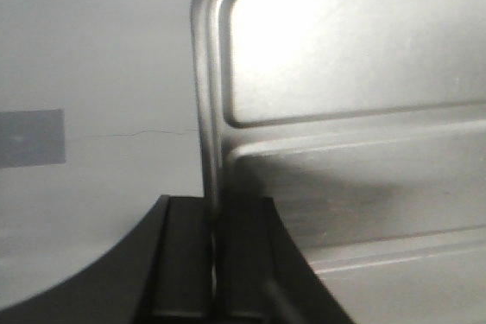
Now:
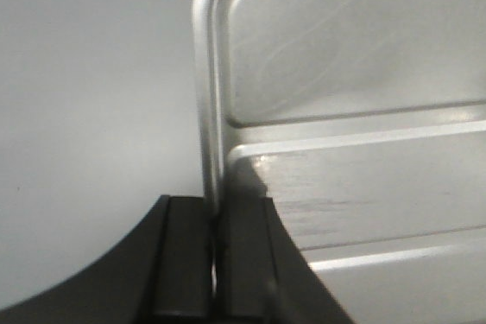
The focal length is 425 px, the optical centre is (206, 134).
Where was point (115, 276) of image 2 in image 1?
on the gripper
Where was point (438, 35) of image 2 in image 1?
[435, 37]
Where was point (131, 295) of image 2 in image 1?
on the gripper
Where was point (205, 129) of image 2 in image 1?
[202, 131]
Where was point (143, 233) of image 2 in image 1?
on the gripper
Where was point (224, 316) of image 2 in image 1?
on the gripper
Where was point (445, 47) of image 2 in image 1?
[442, 49]
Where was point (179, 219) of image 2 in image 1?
on the gripper
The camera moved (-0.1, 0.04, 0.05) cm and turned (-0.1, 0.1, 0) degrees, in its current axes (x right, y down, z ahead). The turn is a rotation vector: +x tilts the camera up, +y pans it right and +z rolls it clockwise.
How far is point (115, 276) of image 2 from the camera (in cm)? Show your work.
Match in image 1: it moves with the camera, so can't triangulate
Depth ≈ 7.4 cm
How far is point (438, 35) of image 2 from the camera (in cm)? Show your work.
Match in image 1: (435, 37)
Lens distortion: small
Corrected for the turn = (435, 37) rotated by (0.1, -0.1, 0) degrees = (434, 36)
Parallax in x = 434 − 438 = -4 px, too small to triangulate
Depth ≈ 11.9 cm
